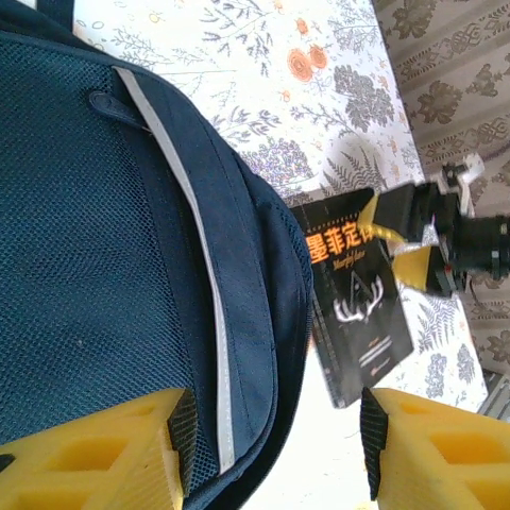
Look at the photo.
With columns numbered from the right edge, is the column shift that would bring the cover at (360, 334) to the centre positive or negative?

positive

In a left-right mirrored copy of this photo, which side shows the cover at (360, 334), right or left?

left

